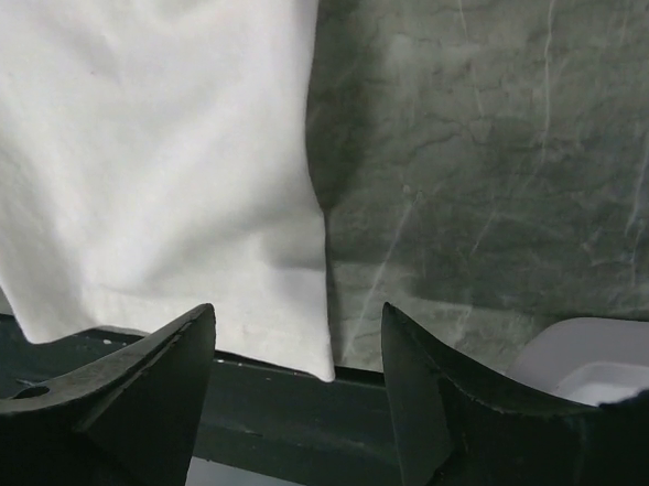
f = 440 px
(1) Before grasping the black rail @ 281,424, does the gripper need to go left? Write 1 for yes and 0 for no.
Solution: 1
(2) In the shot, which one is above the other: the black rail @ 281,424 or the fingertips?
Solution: the fingertips
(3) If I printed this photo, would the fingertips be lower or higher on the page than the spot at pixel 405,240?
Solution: lower
